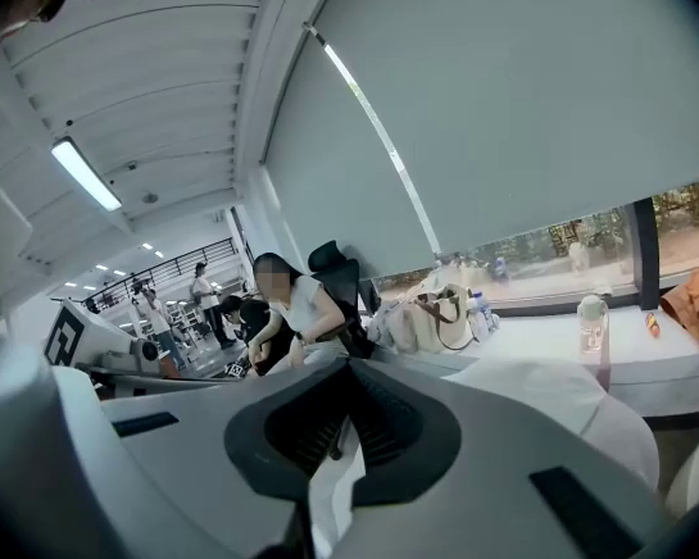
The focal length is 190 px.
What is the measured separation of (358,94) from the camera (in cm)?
78.6

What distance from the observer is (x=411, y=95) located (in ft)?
1.997

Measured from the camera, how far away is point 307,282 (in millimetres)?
986

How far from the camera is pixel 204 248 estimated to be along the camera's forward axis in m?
3.975

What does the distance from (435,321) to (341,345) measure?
528 millimetres

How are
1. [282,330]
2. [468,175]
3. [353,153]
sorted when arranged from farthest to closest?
[282,330]
[353,153]
[468,175]

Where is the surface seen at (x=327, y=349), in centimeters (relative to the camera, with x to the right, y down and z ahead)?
(-12.2, 39.5, 106.2)

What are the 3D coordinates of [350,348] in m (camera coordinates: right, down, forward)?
(0.007, 0.350, 0.964)

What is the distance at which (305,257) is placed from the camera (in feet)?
7.134

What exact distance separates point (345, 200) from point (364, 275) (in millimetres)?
550

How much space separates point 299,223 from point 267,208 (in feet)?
2.055

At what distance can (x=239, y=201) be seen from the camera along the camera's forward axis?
2935 mm

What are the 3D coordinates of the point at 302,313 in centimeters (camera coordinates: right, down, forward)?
(-24.2, 17.6, 97.3)

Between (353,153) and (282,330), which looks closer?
(353,153)

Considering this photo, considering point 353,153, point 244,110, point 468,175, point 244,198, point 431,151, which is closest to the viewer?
point 468,175

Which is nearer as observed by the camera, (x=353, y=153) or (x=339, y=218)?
(x=353, y=153)

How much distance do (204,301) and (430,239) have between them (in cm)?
403.0

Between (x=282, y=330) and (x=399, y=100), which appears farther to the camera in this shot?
(x=282, y=330)

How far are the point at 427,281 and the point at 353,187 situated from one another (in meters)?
0.861

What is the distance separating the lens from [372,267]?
1313mm

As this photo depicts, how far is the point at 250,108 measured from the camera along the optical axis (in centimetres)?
133.6

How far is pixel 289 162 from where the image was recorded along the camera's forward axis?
165.1 centimetres

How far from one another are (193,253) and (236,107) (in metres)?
3.701
